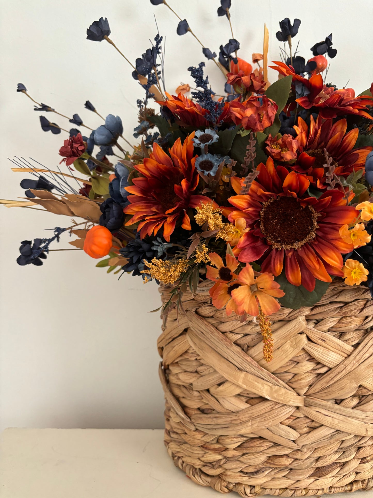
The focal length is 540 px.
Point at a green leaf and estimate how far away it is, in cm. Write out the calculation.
Location: (280, 100)
Edge pixels: (272, 136), (283, 77)
Size in pixels = √((283 - 272)² + (136 - 77)²) = 60 px
Actual size ≈ 6.0 cm
Distance = focal length × actual size / size in pixels = 540 × 6.0 / 60 = 54.0 cm
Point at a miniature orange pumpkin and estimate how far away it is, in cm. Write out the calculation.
Location: (98, 242)
Edge pixels: (92, 257), (103, 226)
Size in pixels = √((103 - 92)² + (257 - 226)²) = 33 px
Actual size ≈ 3.2 cm
Distance = focal length × actual size / size in pixels = 540 × 3.2 / 33 = 52.4 cm
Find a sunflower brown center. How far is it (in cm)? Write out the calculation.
Location: (288, 222)
Edge pixels: (260, 213), (315, 232)
Size in pixels = √((315 - 260)² + (232 - 213)²) = 58 px
Actual size ≈ 5.6 cm
Distance = focal length × actual size / size in pixels = 540 × 5.6 / 58 = 52.1 cm
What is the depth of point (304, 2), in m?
0.74
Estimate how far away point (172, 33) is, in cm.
76.6
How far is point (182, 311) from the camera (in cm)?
57.9
